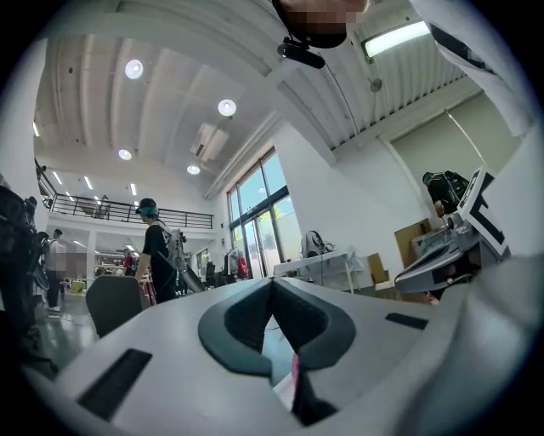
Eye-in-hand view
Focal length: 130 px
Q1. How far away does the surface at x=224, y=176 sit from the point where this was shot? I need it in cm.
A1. roughly 537 cm

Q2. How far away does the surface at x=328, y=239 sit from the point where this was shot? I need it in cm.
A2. roughly 240 cm

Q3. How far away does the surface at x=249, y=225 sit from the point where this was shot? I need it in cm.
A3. roughly 468 cm

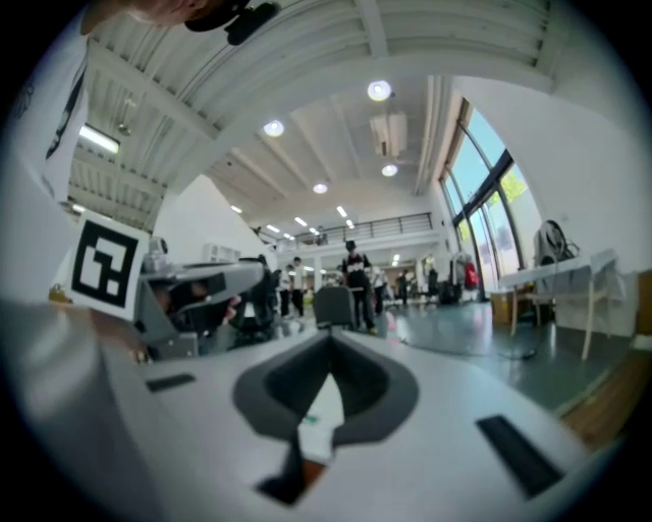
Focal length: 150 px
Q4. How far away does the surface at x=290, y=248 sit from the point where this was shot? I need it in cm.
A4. roughly 815 cm

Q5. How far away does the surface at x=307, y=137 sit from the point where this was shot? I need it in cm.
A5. roughly 459 cm

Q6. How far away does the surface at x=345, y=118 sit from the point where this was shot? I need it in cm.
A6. roughly 397 cm

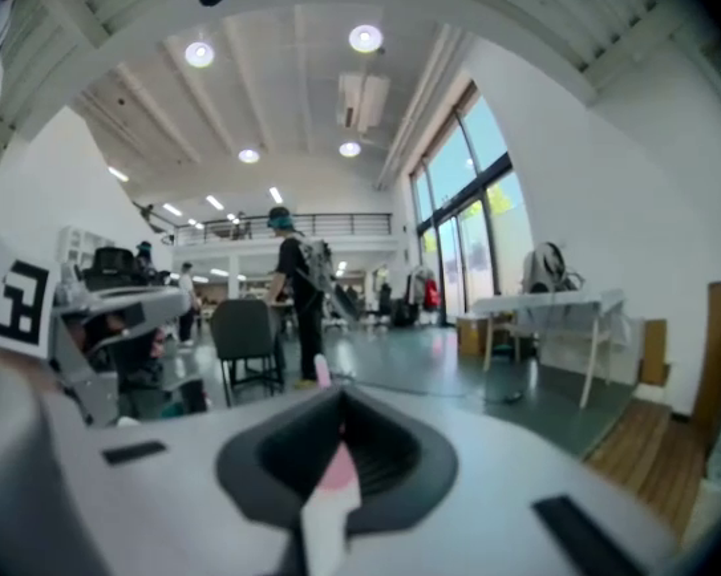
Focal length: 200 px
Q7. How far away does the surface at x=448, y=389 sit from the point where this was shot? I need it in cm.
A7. roughly 152 cm

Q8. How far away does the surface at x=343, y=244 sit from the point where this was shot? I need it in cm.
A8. roughly 610 cm

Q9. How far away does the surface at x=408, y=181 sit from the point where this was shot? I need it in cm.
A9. roughly 551 cm

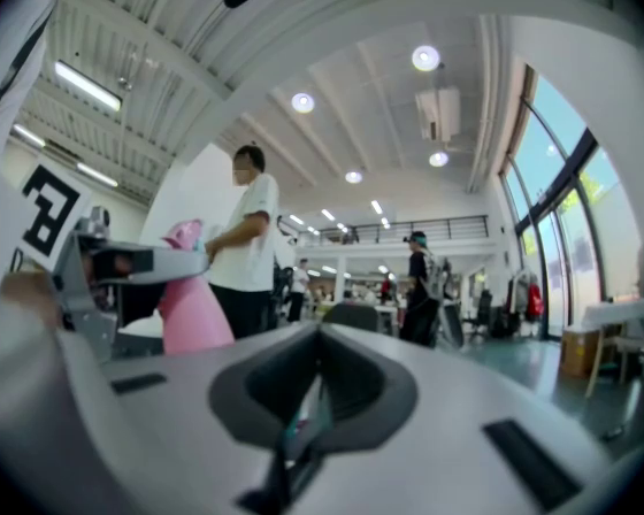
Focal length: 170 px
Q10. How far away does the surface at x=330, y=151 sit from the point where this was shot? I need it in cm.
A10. roughly 600 cm

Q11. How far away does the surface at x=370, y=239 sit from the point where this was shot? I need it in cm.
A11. roughly 664 cm

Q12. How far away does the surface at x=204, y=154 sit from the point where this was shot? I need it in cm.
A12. roughly 298 cm

